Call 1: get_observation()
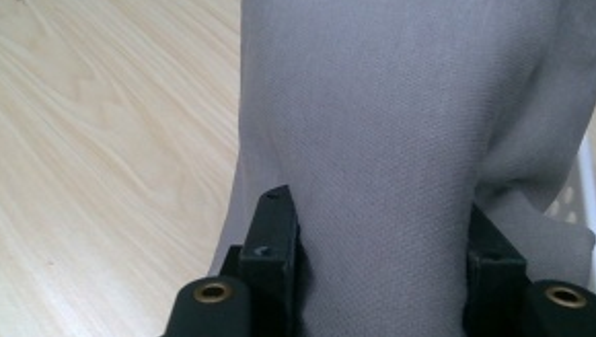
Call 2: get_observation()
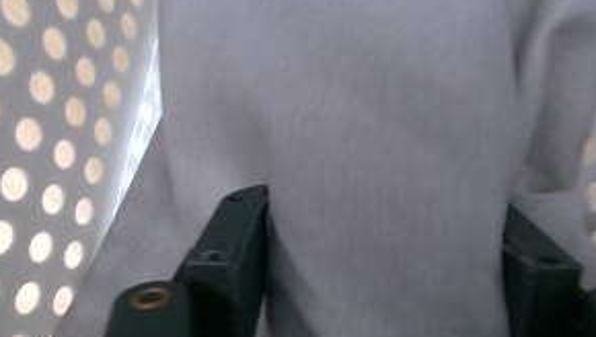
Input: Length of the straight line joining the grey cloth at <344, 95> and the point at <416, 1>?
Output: The distance is about 2.6 centimeters.
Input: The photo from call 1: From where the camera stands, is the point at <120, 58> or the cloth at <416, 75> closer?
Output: It looks like the cloth at <416, 75> is nearer.
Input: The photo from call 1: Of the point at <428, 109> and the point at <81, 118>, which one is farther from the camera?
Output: Probably the point at <81, 118>.
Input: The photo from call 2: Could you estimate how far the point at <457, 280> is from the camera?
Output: I'd say 7.7 centimeters.
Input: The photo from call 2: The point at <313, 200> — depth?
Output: 8.8 centimeters or so.
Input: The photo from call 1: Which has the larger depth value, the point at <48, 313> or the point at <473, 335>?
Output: The point at <48, 313>, it's more distant.
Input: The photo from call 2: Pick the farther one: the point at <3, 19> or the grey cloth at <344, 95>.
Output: Probably the point at <3, 19>.
